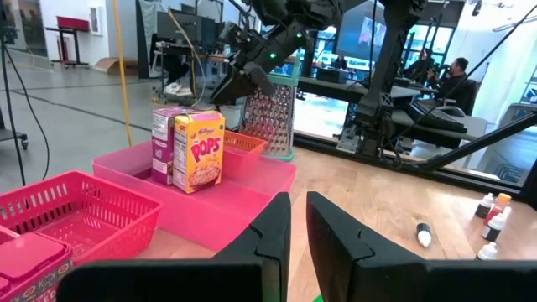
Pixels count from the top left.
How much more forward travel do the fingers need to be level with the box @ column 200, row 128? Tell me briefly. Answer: About 0.311m.
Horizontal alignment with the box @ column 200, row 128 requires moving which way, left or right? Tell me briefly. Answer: I'm going with left.
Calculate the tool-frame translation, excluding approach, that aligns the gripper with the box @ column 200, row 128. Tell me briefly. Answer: Move the gripper 0.121m to the left and 0.052m down.
